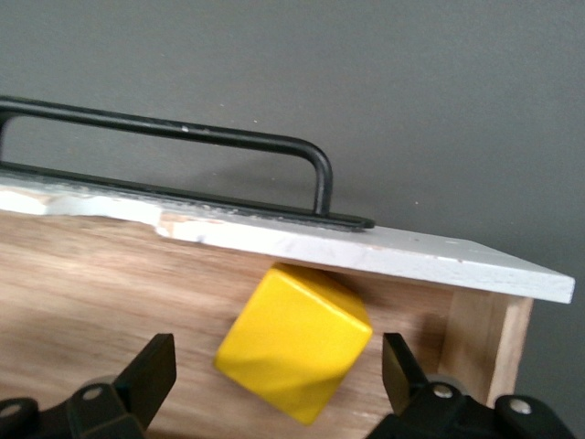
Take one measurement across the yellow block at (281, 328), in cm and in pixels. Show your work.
Physical size ~ 5.1 cm
Endpoints: (245, 305), (348, 371)
Size in pixels = sqrt((348 - 245)**2 + (371 - 305)**2) = 122 px
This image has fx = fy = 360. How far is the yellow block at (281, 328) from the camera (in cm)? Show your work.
Depth = focal length * physical size / size in pixels = 360 * 5.1 / 122 = 15.0 cm
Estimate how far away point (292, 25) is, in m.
0.28
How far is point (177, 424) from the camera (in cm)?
21.2
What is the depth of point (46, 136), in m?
0.31
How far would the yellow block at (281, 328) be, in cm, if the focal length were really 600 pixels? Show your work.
Depth = focal length * physical size / size in pixels = 600 * 5.1 / 122 = 25.1 cm
